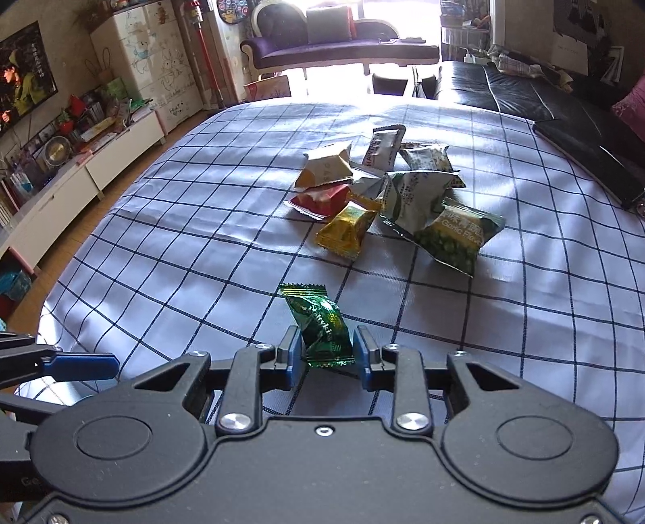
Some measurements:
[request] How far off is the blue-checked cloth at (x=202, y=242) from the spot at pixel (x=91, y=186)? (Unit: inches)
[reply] Close to 78.6 inches.
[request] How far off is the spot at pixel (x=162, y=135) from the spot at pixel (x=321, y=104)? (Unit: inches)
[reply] Close to 86.7 inches.
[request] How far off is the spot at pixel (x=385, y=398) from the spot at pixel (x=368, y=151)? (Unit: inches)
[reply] Close to 8.3 inches.
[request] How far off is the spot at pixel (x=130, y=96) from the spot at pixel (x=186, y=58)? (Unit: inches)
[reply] Close to 25.9 inches.
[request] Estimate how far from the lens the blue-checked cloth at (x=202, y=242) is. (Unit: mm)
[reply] I'd say 244 millimetres.
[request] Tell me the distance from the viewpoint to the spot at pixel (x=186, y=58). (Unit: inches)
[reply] About 80.1 inches.
